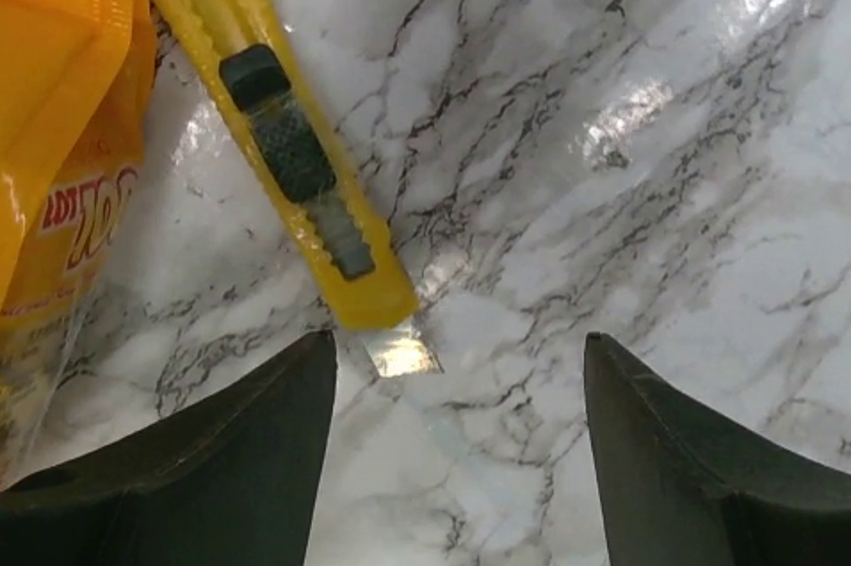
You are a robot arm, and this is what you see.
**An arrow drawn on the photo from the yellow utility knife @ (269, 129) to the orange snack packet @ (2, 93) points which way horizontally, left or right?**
Left

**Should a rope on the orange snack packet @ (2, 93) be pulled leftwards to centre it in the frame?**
No

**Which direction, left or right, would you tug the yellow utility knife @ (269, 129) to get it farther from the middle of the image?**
Left

